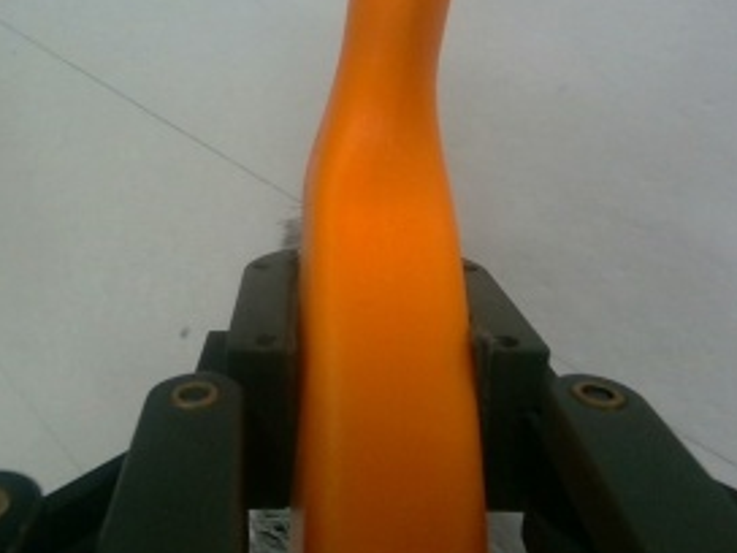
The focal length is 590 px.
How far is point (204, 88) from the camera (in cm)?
19.6
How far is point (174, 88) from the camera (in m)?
0.20
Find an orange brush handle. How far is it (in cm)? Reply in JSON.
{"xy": [391, 481], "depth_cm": 7.1}
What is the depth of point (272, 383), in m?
0.08
